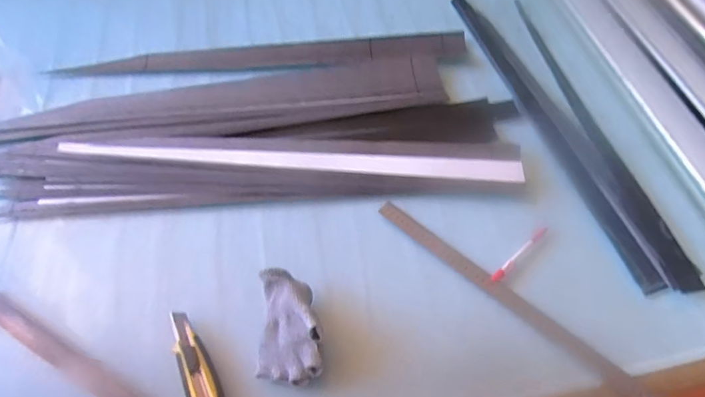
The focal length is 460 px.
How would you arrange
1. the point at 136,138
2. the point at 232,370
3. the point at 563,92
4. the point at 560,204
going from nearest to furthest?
the point at 232,370, the point at 560,204, the point at 136,138, the point at 563,92

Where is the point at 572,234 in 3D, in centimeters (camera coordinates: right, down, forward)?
(34.3, 5.6, 68.8)

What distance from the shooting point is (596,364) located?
1.885 ft

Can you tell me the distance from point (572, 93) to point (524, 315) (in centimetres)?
50.5

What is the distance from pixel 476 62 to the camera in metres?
0.95

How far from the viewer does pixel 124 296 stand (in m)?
0.66

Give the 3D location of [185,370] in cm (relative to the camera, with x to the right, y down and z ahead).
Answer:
(-19.9, 20.8, 57.2)

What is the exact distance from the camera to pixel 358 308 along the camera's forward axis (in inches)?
25.08

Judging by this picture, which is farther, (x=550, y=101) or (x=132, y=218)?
(x=550, y=101)

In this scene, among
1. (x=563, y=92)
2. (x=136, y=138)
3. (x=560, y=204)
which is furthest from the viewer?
(x=563, y=92)

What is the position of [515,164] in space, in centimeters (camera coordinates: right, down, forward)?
(27.8, -5.8, 76.3)

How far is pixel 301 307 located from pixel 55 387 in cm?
34.8

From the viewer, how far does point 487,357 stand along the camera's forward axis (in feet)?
1.98

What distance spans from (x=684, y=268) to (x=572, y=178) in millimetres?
208

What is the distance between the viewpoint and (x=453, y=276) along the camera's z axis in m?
0.66

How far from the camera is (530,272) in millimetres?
687

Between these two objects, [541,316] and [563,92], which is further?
[563,92]

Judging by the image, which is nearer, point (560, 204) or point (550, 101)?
point (560, 204)

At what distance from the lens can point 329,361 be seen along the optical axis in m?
0.60

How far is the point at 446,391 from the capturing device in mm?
591

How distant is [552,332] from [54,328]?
2.157 ft

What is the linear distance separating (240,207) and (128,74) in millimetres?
428

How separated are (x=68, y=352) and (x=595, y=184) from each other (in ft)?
2.57
